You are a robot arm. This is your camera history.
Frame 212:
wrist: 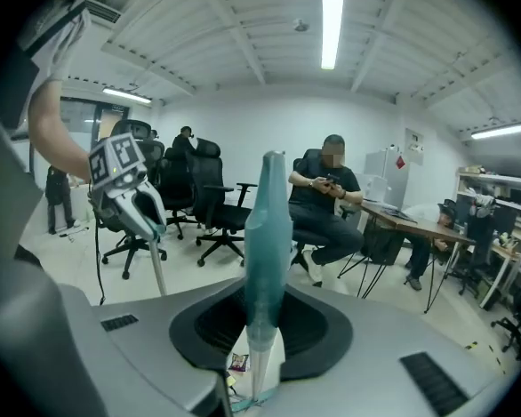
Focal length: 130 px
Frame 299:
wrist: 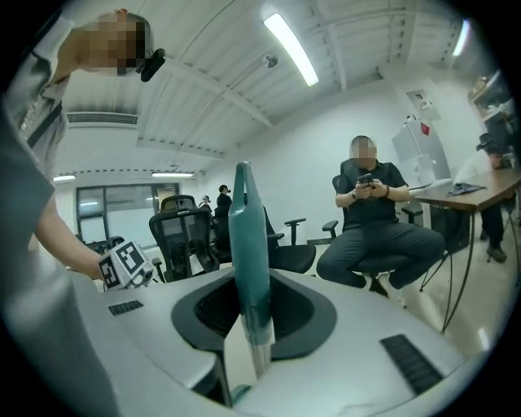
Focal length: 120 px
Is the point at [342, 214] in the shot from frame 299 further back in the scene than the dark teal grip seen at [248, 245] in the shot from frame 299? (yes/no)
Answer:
Yes
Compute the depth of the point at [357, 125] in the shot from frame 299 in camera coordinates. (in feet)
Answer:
Approx. 5.0 ft
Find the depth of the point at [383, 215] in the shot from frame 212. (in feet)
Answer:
Approx. 2.0 ft
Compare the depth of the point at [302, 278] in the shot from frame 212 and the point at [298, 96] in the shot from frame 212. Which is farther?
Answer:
The point at [298, 96] in the shot from frame 212
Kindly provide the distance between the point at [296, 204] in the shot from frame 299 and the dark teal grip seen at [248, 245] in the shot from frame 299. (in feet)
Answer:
Approx. 8.1 ft
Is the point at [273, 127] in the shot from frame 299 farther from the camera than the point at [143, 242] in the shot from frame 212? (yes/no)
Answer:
Yes
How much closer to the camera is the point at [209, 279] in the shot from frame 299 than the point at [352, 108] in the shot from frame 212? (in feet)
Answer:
5.6 ft
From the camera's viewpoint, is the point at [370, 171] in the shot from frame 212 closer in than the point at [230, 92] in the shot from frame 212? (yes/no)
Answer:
Yes
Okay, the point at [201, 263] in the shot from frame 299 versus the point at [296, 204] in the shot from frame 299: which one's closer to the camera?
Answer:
The point at [201, 263] in the shot from frame 299
